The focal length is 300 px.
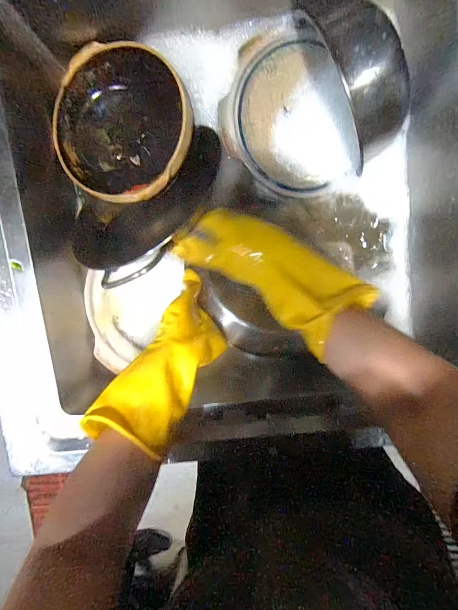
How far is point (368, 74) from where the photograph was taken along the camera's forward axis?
0.34 metres

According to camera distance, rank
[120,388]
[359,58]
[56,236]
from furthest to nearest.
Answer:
[56,236] > [359,58] > [120,388]

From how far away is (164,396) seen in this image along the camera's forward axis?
31.9cm

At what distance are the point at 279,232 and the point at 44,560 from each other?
0.35 metres

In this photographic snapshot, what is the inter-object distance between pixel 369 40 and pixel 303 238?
0.24 metres

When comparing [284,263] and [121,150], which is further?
[121,150]

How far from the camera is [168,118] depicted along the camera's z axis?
1.482 ft

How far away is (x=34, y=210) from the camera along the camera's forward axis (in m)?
0.37

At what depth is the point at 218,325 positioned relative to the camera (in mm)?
409

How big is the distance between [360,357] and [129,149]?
1.453ft

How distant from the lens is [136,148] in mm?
463

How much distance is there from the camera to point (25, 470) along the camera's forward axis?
1.231 feet

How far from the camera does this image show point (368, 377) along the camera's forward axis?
10.34 inches

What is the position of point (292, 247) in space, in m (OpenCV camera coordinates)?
(0.074, -0.067, 0.345)

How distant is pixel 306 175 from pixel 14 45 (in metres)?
0.41

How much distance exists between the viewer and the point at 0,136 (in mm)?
347

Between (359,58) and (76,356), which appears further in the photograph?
(76,356)

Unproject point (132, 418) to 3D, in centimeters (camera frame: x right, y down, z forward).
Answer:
(-9.5, 11.3, 29.6)

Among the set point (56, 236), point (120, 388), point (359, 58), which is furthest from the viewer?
point (56, 236)

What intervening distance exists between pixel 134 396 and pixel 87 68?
47.2 cm

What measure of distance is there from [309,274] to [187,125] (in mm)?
264

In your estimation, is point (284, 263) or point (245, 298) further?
point (245, 298)

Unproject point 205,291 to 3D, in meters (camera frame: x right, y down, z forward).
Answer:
(-0.033, -0.018, 0.413)
